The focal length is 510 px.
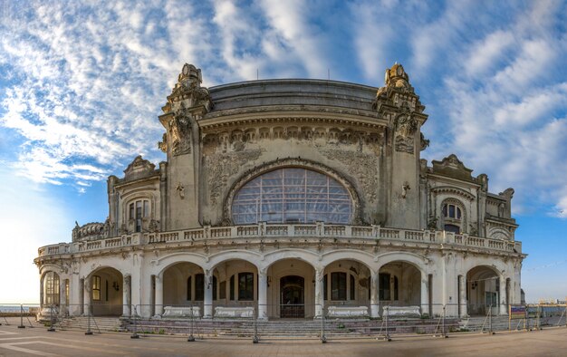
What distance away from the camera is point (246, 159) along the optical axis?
39.7 metres

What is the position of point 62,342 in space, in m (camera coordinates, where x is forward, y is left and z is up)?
(23.36, 10.08, -7.51)

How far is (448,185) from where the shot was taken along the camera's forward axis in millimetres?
44625

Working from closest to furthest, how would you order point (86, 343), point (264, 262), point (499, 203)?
1. point (86, 343)
2. point (264, 262)
3. point (499, 203)

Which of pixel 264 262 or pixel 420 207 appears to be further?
pixel 420 207

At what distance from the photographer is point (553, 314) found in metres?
45.3

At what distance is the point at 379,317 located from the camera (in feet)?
102

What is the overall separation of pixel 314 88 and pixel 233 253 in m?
18.0

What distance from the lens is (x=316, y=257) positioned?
31.8 m

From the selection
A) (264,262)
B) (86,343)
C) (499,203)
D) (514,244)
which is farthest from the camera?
(499,203)

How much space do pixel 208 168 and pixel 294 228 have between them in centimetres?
1135

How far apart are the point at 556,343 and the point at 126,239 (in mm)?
26424

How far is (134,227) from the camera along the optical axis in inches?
1784

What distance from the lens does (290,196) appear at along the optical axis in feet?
128

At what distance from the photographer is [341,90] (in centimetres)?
4438

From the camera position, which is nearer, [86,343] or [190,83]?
[86,343]

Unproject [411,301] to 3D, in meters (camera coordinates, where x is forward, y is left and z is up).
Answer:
(37.00, -9.28, -8.89)

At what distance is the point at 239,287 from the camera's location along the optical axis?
37000 millimetres

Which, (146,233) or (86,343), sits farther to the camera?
(146,233)

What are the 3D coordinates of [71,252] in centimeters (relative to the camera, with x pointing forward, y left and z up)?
(3862, 1605, -558)

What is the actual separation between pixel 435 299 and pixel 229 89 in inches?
968

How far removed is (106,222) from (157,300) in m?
17.7

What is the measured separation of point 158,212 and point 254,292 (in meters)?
12.3
